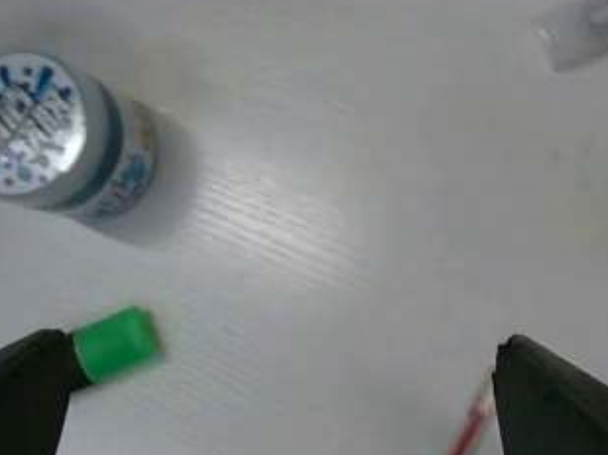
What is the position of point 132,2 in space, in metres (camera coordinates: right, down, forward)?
(-0.084, -0.110, 0.382)

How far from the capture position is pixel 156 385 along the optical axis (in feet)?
1.183

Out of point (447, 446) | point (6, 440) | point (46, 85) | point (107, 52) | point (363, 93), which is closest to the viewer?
point (6, 440)

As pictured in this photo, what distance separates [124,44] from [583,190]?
0.226 meters

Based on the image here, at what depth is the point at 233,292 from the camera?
358 mm

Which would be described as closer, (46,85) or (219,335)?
(46,85)

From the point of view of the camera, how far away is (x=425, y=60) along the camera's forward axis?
351mm

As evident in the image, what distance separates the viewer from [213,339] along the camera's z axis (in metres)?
0.357

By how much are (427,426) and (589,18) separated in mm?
190

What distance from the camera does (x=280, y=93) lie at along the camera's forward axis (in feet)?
1.191

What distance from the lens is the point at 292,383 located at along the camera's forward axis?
348mm

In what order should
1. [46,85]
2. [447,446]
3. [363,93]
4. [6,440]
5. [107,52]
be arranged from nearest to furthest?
[6,440], [46,85], [447,446], [363,93], [107,52]

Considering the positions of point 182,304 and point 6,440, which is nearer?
point 6,440

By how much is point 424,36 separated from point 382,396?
0.535 ft

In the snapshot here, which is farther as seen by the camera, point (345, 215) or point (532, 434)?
point (345, 215)

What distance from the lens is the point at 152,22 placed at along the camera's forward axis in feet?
1.243

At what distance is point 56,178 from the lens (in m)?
0.305

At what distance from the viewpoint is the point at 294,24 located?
1.198 feet

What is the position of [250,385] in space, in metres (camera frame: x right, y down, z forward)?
(-0.024, 0.072, 0.352)

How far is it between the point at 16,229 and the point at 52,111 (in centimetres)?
9.7

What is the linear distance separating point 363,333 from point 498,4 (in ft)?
0.522

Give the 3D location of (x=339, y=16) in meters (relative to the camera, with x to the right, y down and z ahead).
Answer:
(0.016, -0.097, 0.361)

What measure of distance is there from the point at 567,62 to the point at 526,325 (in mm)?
117
